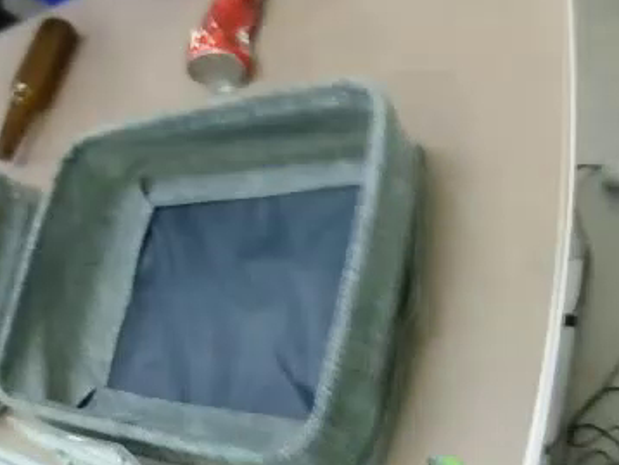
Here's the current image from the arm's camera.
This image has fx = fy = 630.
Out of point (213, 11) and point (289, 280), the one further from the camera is point (213, 11).
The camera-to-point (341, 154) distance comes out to 17 inches.
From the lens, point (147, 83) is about 24 inches away.
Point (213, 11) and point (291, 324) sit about 12 inches from each other.
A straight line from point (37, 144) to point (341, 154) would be 17 inches long.
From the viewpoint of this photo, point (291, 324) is 16 inches away.
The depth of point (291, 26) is 21 inches.
